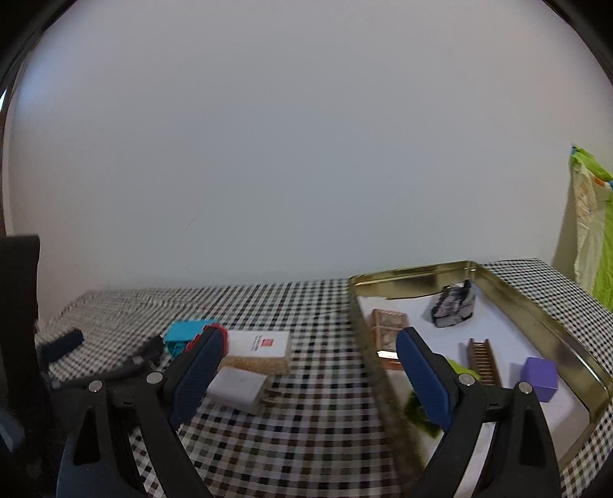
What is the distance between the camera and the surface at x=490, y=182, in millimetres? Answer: 310 millimetres.
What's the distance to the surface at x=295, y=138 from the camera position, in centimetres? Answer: 30.6 centimetres.
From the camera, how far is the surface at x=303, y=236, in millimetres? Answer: 367 millimetres.
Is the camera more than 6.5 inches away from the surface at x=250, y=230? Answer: Yes.
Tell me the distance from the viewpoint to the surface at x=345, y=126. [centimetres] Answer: 29.5 centimetres.
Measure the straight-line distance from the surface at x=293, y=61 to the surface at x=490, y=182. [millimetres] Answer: 385 millimetres.
